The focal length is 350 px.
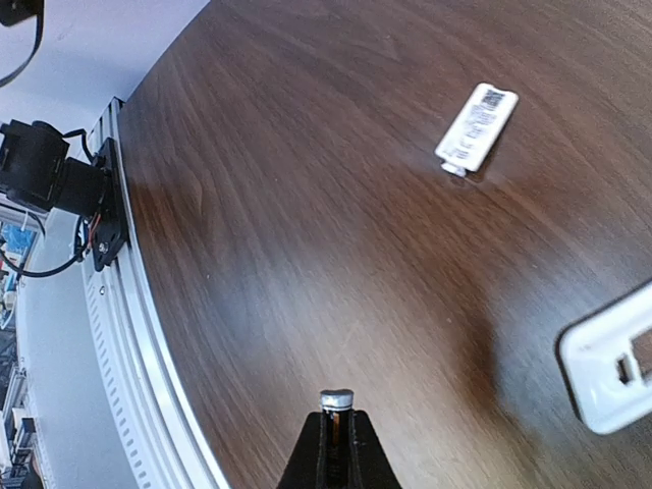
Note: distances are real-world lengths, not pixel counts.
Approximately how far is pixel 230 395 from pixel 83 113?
0.531 meters

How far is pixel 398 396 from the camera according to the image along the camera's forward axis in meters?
0.157

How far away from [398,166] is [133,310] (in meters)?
0.264

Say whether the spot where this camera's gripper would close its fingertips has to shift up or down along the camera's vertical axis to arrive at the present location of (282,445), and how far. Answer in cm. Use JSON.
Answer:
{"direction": "down", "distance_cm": 6.7}

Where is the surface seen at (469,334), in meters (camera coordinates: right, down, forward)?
(0.064, 0.043, 0.149)

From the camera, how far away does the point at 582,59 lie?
143 millimetres

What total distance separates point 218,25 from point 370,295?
36.5cm

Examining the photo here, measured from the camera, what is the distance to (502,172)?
0.157 meters

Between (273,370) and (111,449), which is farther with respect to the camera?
(111,449)

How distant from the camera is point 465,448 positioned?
0.443 feet

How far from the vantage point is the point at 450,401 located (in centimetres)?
14.5

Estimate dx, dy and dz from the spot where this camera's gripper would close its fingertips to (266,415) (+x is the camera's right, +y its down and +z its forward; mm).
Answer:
(-41, 51, 100)

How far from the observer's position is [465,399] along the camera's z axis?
0.142m

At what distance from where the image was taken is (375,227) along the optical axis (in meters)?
0.185

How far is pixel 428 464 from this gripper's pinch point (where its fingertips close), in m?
0.086

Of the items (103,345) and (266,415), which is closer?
(266,415)

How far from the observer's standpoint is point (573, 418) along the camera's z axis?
11.4cm

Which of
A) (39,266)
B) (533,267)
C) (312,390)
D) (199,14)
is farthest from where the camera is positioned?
(39,266)

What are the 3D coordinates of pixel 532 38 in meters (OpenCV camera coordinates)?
(0.123, -0.124, 0.160)

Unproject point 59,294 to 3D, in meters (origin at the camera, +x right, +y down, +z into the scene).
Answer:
(-0.406, 0.078, 0.403)

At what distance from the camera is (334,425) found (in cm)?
8.2

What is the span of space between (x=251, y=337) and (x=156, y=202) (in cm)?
18.1

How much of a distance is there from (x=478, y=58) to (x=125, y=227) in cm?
35.1

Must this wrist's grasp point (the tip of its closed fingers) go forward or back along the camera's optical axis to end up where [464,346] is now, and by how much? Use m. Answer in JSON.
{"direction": "forward", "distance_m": 0.056}

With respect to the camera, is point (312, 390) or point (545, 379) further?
point (312, 390)

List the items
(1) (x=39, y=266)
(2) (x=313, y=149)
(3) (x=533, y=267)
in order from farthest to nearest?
(1) (x=39, y=266)
(2) (x=313, y=149)
(3) (x=533, y=267)

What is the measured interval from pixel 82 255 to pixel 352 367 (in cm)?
38.9
